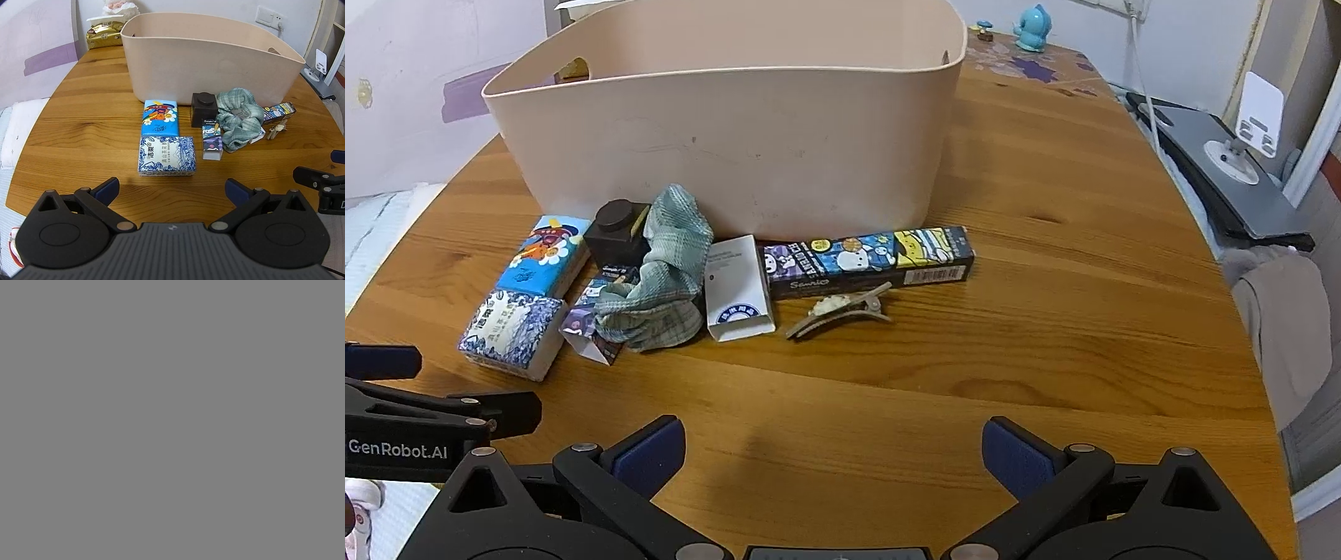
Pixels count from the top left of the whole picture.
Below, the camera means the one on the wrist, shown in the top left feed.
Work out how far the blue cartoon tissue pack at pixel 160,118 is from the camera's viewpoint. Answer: 208 mm
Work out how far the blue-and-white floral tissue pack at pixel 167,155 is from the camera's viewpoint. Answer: 177 mm
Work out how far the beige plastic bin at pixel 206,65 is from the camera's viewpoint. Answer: 177 mm
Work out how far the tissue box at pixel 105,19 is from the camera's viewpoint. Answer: 359 mm
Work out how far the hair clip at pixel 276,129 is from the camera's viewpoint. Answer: 215 mm
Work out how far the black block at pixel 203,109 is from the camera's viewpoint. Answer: 202 mm
